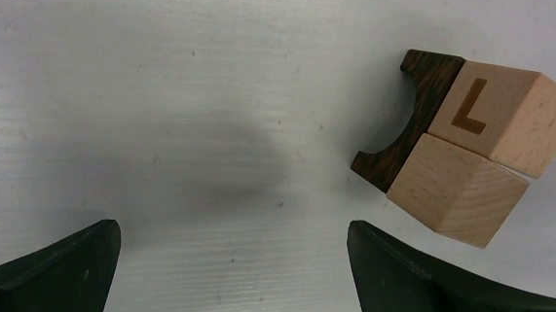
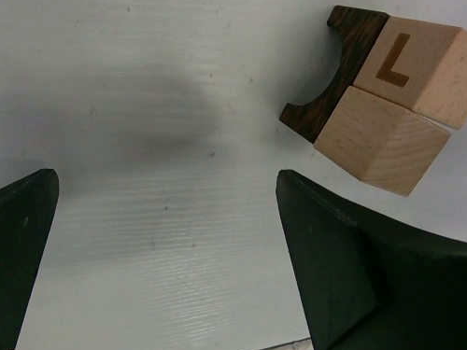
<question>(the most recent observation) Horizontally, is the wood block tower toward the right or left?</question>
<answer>right</answer>
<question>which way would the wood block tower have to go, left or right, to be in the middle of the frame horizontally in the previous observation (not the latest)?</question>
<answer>left</answer>
